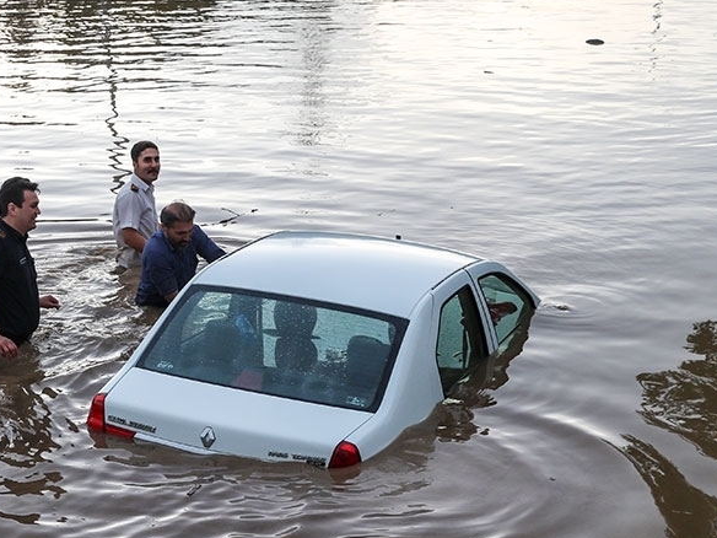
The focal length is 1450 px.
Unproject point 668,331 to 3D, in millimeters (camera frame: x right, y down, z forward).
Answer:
(2332, 471, 11230)

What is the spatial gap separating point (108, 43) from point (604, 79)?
8021 mm

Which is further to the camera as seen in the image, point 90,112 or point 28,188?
point 90,112

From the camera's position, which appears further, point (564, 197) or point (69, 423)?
point (564, 197)

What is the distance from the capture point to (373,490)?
25.1 ft

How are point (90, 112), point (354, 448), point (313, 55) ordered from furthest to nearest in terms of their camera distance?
point (313, 55) > point (90, 112) > point (354, 448)

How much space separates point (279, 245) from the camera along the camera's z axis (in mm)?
8754

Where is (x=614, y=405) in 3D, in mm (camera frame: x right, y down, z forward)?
(1649, 888, 9578)

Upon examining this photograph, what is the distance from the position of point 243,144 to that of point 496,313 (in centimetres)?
777

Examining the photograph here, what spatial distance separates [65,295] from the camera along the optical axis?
11.6 m

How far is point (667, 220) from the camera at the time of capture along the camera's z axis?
46.7ft

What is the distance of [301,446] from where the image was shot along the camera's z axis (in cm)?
734

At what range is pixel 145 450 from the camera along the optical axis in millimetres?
7926

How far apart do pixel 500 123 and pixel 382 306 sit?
1059 cm

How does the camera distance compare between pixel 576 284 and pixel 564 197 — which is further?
pixel 564 197

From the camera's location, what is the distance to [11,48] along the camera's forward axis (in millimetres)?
23129

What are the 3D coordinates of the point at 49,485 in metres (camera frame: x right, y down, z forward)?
(-1.70, 1.20, 7.91)

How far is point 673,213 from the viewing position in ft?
47.5

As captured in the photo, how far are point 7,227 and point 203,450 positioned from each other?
8.74 ft

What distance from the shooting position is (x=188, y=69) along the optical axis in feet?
70.1

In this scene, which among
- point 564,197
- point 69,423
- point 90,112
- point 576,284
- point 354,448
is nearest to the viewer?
point 354,448

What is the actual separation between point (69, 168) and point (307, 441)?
9073 mm

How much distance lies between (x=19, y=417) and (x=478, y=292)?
2942mm
